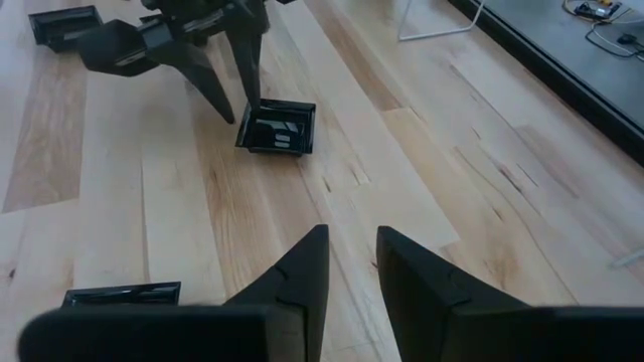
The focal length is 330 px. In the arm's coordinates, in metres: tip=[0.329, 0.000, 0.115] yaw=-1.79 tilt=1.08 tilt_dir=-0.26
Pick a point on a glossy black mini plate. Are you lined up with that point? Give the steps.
Glossy black mini plate: at (276, 130)
Spot straight below the gripper: (325, 340)
Error right in the picture ≈ -0.045 m
Error up in the picture ≈ 0.169 m
Picture right, in the arm's axes = (cos(yaw), sin(yaw)) = (cos(-1.79), sin(-1.79)) = (-0.217, -0.976)
Picture up, in the arm's axes = (-sin(yaw), cos(yaw)) = (0.976, -0.217)
Move = error right * picture right + error up * picture up = -0.045 * (-0.217, -0.976) + 0.169 * (0.976, -0.217) = (0.175, 0.007) m
Target = tip + move = (0.329, 0.000) + (0.175, 0.007) = (0.504, 0.007) m
Distance to move = sqrt(0.175^2 + 0.007^2) = 0.175 m
Lined up (within 0.02 m)? 0.175 >= 0.02, so no
